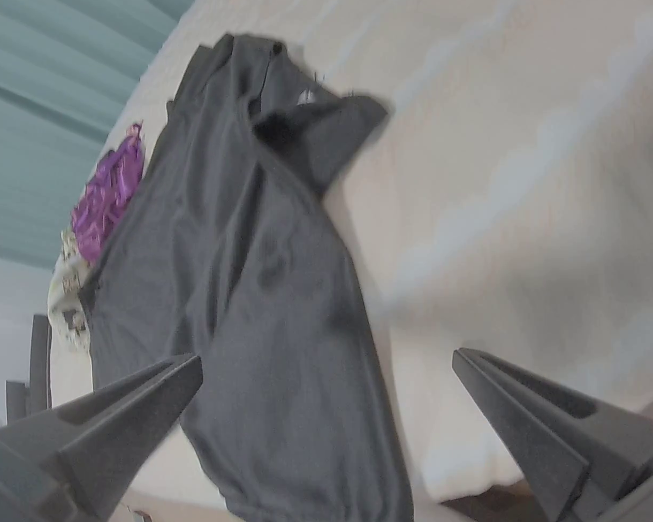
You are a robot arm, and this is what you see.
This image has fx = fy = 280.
> Need the camera-distance difference: the surface at [96, 341] minus the surface at [557, 136]. In metres, please. Leave out the unit.
0.329
> Identify the one closer to the camera: the surface at [77, 161] or the surface at [495, 21].
surface at [495, 21]
> whats closer to the camera the surface at [380, 45] or the surface at [439, 413]
surface at [439, 413]
> I want to know how far the surface at [380, 45] is from the surface at [96, 341]. In metres, please. Leave out the unit.
0.606
> Depth to the surface at [308, 177], please. In metres, please. Leave out the unit.
0.156
> In three-dimensional space, how far apart are the surface at [77, 161] and the surface at [557, 136] (metres)? Leave out the unit.
2.303
> how far away is the surface at [308, 177] from the surface at [439, 413]
In metres, please. Leave out the unit.
0.134
